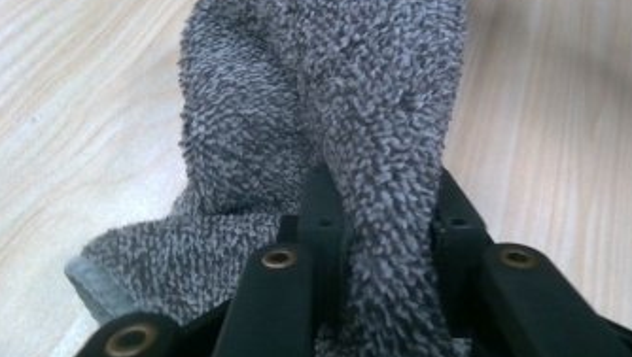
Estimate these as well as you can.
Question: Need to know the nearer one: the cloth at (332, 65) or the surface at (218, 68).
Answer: cloth at (332, 65)

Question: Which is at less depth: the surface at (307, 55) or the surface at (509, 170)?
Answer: surface at (307, 55)

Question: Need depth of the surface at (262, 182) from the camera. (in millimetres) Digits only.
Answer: 108

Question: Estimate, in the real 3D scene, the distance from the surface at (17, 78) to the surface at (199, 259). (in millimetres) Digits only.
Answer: 109

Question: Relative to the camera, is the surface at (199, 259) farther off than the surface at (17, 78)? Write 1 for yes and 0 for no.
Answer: 0

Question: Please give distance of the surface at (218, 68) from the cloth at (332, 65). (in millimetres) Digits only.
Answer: 36

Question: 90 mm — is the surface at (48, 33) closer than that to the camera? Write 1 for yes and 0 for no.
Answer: 0

